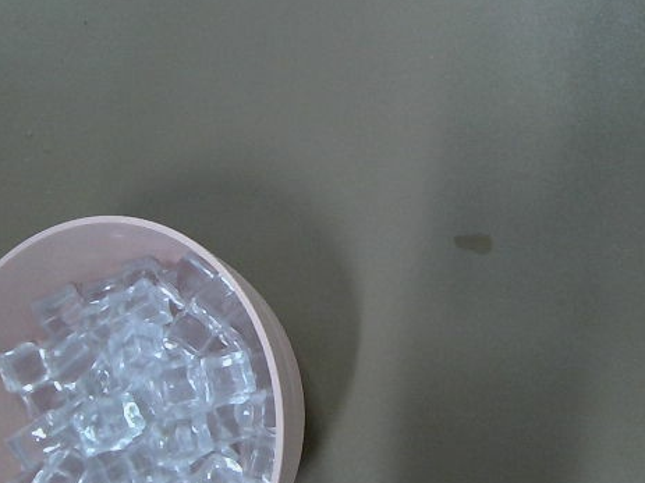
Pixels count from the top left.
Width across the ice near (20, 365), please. 24 mm
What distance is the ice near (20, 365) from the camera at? 358 mm
